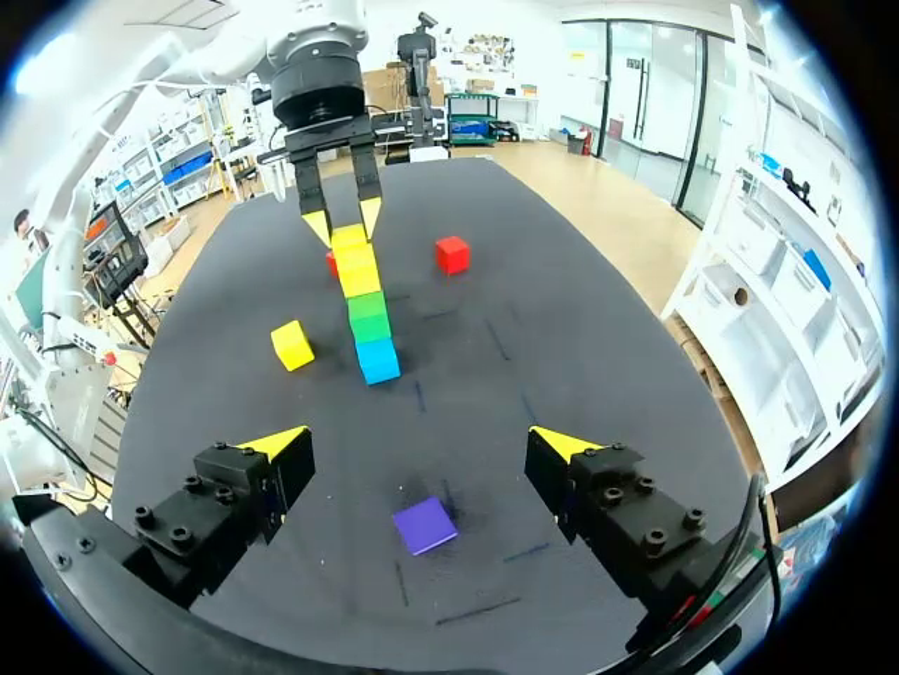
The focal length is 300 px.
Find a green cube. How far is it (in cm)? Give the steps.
Position in the image: (370, 324)
Edges: (364, 295), (373, 341)
Size in the image = √((373 - 364)² + (341 - 295)²) = 47 px
True size ≈ 3.7 cm
Distance = focal length · true size / size in the image = 300 · 3.7 / 47 = 23.6 cm
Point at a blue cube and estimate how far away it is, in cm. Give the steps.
Position in the image: (379, 362)
Edges: (360, 365), (396, 356)
Size in the image = √((396 - 360)² + (365 - 356)²) = 37 px
True size ≈ 3.1 cm
Distance = focal length · true size / size in the image = 300 · 3.1 / 37 = 25.1 cm
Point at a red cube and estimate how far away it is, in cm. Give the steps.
Position in the image: (454, 253)
Edges: (453, 236), (453, 273)
Size in the image = 273 - 236 = 37 px
True size ≈ 4.5 cm
Distance = focal length · true size / size in the image = 300 · 4.5 / 37 = 36.5 cm
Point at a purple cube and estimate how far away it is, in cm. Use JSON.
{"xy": [426, 526], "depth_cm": 14.7}
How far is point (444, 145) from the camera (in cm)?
336.4
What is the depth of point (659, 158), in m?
2.497
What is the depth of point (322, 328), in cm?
30.0
